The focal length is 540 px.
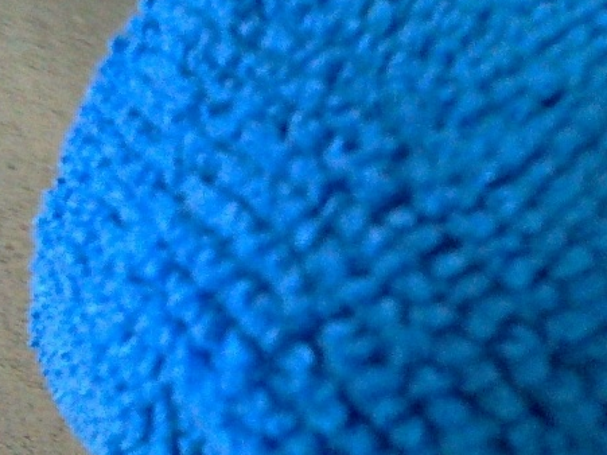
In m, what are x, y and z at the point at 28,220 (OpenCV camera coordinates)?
(-0.168, -0.004, 0.344)

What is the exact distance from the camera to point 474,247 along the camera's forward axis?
3.7 cm

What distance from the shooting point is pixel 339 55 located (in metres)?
0.05

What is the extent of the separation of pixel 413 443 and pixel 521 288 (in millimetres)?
12

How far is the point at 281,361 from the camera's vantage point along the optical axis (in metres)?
0.04

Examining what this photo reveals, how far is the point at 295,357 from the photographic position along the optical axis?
1.48 inches

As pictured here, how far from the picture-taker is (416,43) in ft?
0.15

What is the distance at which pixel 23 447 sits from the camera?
0.33 m

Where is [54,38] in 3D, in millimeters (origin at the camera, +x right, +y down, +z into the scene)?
(-158, -120, 359)

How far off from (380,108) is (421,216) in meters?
0.01

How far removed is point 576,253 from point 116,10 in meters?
0.40

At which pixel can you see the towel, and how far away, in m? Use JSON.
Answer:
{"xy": [431, 255], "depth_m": 0.038}

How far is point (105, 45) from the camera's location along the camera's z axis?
371 millimetres

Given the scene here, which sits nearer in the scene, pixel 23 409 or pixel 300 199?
pixel 300 199

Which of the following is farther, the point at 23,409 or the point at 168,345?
the point at 23,409

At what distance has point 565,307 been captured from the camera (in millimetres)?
33

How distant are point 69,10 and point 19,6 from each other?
28mm
